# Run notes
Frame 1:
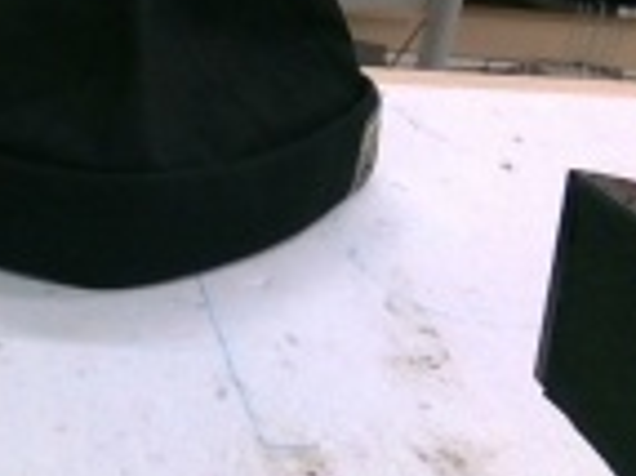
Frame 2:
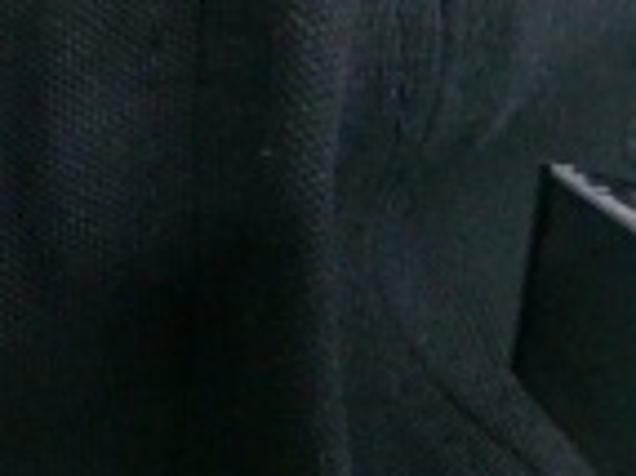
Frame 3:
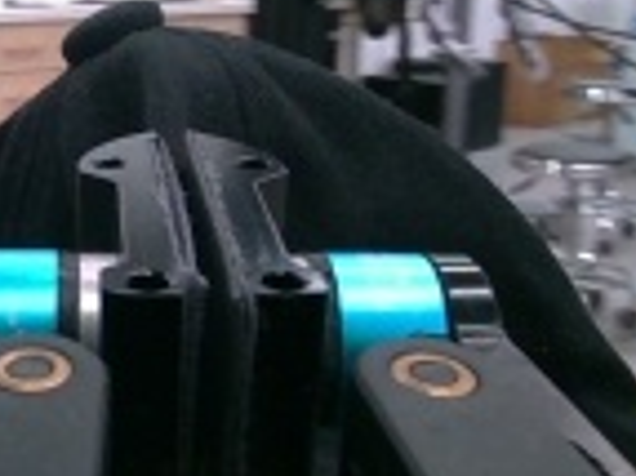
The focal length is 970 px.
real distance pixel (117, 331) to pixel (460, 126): 3.901 m
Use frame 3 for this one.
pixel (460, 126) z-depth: 3.920 m
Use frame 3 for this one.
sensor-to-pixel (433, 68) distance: 3.817 m
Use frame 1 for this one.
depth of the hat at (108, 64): 0.275 m
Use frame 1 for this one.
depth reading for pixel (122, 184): 0.263 m
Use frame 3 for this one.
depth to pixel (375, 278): 0.092 m
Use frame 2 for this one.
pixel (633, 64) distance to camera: 0.139 m
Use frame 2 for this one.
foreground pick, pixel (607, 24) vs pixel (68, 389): pixel (68, 389)
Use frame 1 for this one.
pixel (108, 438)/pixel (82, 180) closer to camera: pixel (108, 438)
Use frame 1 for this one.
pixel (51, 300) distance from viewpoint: 0.266 m
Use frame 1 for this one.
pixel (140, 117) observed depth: 0.270 m
